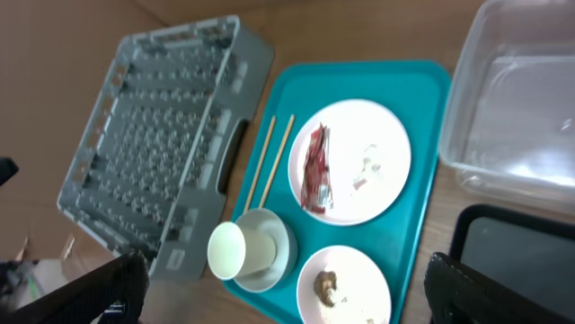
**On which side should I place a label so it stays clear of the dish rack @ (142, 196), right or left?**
Right.

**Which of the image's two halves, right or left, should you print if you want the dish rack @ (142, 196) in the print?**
Left.

